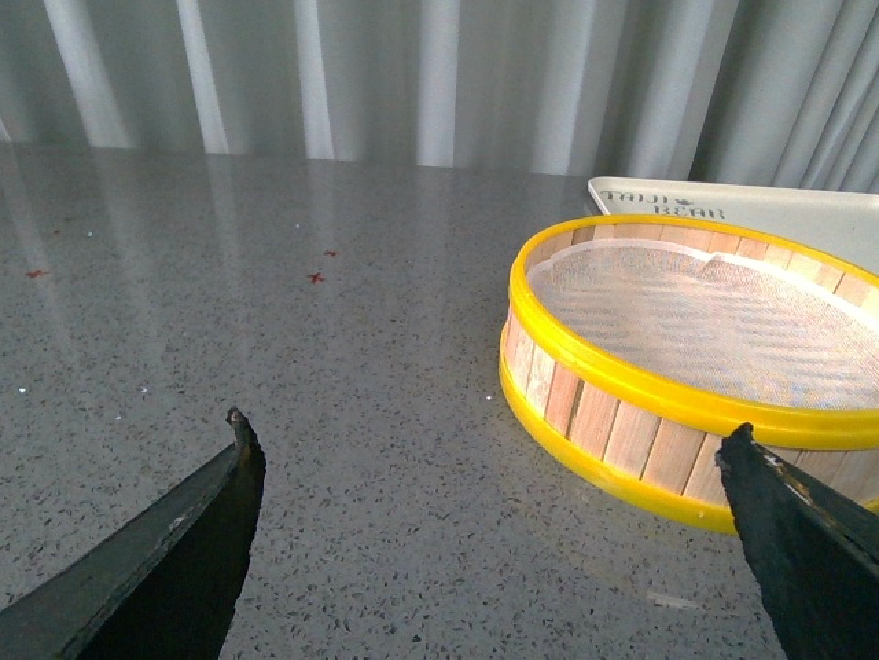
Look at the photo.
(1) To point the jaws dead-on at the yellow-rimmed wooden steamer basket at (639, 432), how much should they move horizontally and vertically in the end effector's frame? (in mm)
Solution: right 77 millimetres / down 82 millimetres
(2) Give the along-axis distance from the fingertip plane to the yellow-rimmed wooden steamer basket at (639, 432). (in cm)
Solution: 10.5 centimetres
